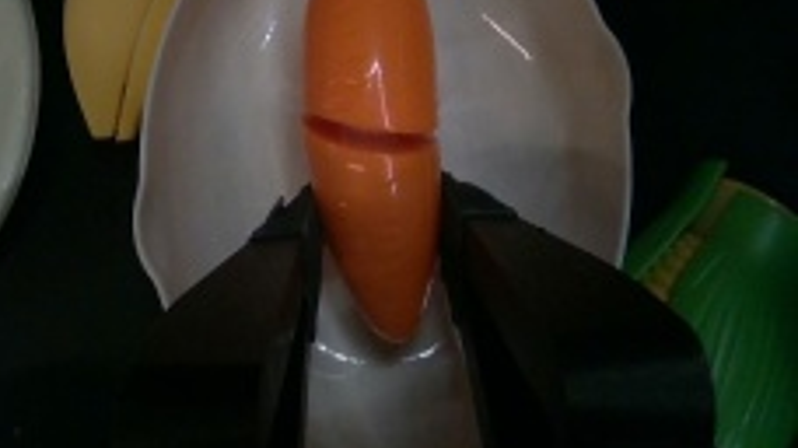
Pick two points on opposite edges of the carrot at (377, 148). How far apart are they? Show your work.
Real size ≈ 3.0 cm
Opposite edges: (311, 151), (436, 146)
Size in the image = √((436 − 311)² + (151 − 146)²) = 125 px
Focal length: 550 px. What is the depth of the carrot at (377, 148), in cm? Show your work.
Distance from the camera = focal length × real size / size in the image = 550 × 3.0 / 125 = 13.2 cm
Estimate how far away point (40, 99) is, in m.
0.160
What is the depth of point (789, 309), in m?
0.121
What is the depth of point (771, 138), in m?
0.158
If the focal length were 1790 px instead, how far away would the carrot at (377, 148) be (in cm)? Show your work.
Distance from the camera = focal length × real size / size in the image = 1790 × 3.0 / 125 = 43.0 cm
